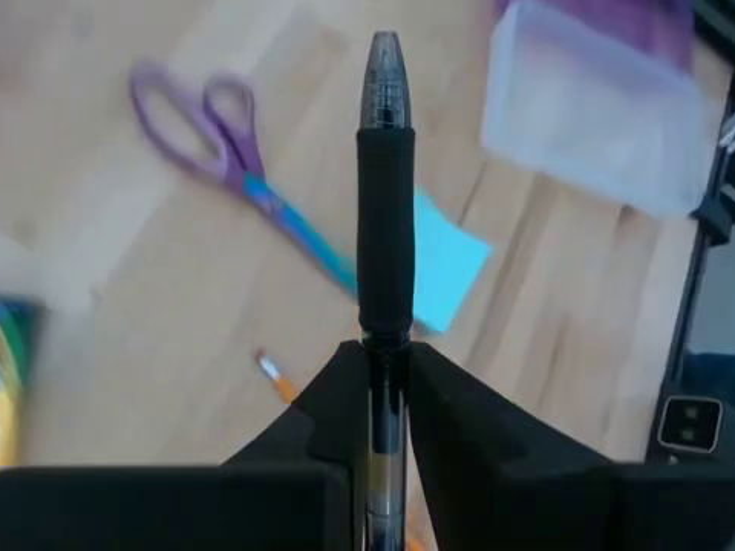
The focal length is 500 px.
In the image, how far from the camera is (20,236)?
268 mm

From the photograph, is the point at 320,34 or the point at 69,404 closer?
the point at 69,404

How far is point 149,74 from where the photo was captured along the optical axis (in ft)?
1.03

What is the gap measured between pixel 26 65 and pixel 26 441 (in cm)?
21.9

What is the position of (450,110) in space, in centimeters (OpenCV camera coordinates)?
(6.7, -13.3, 40.5)

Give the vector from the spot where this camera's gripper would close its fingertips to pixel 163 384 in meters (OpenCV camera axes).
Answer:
(-0.124, 0.044, 0.172)

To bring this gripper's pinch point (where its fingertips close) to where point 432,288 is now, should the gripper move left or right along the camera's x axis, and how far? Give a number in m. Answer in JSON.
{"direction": "right", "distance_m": 0.040}

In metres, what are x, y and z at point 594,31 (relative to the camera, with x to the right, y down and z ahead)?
(0.215, -0.232, 0.479)

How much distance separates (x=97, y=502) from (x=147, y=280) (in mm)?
279

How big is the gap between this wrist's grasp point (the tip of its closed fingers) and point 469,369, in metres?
0.27

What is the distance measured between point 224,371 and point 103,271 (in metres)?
0.09

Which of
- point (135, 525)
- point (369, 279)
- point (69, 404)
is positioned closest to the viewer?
point (135, 525)

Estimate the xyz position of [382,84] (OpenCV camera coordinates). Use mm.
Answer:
(3, -35, 91)

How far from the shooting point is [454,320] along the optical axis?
1.202 feet

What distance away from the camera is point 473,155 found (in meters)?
0.41

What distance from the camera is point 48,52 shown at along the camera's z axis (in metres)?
0.29

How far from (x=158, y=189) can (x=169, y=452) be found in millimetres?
158

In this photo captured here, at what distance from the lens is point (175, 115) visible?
12.42 inches

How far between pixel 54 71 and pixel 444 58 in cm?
28.7

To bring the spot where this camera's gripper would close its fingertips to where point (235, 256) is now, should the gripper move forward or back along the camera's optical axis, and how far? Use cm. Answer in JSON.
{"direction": "forward", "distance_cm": 20.3}

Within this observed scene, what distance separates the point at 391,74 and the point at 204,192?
0.25 metres

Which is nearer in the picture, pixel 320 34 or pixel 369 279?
pixel 369 279

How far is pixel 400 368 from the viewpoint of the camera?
0.331ft

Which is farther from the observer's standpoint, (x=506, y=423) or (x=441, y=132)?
(x=441, y=132)

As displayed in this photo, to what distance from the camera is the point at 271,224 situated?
1.072 ft

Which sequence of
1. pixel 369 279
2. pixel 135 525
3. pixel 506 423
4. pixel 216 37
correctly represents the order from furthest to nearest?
pixel 216 37 > pixel 369 279 > pixel 506 423 > pixel 135 525

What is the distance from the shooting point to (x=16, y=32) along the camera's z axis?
28.8 centimetres
